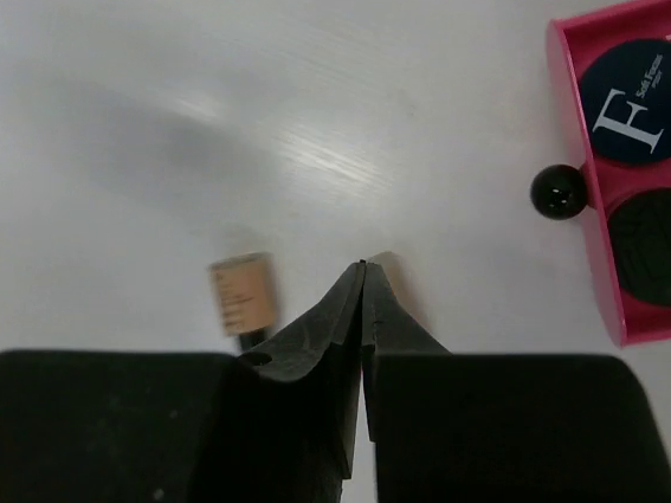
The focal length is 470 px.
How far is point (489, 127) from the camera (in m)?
0.33
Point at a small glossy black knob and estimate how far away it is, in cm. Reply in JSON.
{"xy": [557, 188], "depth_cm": 24.6}
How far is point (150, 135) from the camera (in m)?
0.35
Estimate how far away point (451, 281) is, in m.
0.34
